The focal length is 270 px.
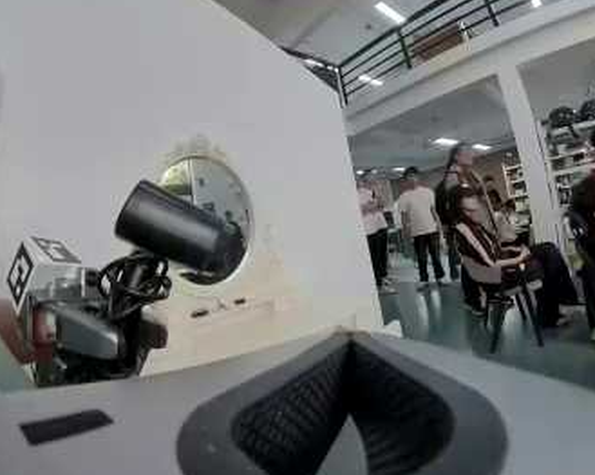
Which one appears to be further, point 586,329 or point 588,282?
point 586,329

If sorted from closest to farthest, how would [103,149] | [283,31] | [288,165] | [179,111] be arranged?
1. [103,149]
2. [179,111]
3. [288,165]
4. [283,31]

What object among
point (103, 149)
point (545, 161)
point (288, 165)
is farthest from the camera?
point (545, 161)

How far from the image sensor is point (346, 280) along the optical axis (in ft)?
5.697

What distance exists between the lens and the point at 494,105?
350.8 cm

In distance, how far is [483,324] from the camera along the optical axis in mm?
1980

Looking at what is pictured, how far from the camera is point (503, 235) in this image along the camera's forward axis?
11.824ft

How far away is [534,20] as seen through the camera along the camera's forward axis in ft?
5.127

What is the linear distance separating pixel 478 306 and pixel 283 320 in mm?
2040

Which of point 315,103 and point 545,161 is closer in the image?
point 315,103

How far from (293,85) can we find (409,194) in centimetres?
240.4

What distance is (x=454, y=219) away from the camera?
1728mm

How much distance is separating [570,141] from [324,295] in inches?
110.60

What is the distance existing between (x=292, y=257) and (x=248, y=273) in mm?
280

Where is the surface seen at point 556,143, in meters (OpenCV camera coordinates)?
(2.573, -0.896, 1.897)

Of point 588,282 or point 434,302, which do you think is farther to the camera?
point 434,302

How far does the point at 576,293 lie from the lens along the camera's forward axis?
1375 mm

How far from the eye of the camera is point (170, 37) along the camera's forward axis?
3.819ft

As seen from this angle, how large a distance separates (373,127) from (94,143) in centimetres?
363.5

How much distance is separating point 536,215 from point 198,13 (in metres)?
3.363

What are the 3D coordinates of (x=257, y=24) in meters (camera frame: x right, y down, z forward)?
(-1.116, -4.914, 5.335)

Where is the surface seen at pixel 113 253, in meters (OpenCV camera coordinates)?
(-0.745, 0.079, 1.042)

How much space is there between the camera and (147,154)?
1.127 meters
